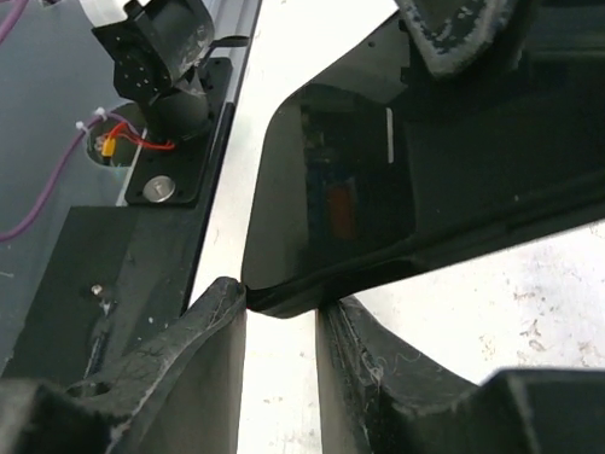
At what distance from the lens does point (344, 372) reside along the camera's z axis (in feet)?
0.288

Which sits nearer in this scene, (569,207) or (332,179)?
(569,207)

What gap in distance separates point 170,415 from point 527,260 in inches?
15.55

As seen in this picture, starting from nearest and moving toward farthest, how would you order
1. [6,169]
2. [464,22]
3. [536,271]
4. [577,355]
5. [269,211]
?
[464,22]
[269,211]
[577,355]
[536,271]
[6,169]

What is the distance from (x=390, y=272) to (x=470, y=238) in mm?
22

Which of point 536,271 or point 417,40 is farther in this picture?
point 536,271

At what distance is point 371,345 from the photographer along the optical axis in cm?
9.6

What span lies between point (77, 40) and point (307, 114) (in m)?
0.598

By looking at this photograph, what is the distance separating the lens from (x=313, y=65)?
1.855 ft

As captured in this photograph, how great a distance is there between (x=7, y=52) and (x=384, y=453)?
75.4cm

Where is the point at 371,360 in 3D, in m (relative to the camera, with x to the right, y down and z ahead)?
(0.012, 0.023, 0.089)

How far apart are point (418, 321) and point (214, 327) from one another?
30.4 cm

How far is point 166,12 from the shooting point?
1.341ft

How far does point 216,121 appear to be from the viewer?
1.719 feet

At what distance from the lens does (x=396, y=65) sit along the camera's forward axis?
13.1 centimetres

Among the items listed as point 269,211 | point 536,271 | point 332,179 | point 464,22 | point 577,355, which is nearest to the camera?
point 464,22

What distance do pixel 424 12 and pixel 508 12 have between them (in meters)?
0.020

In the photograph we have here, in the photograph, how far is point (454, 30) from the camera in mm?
108

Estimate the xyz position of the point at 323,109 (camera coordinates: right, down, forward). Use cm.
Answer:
(0.6, -3.4, 15.2)

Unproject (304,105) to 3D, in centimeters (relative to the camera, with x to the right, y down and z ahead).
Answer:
(0.1, -3.8, 16.3)

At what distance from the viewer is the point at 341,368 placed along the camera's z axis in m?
0.092

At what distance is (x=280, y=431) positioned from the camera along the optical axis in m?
0.355

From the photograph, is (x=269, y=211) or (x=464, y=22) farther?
(x=269, y=211)
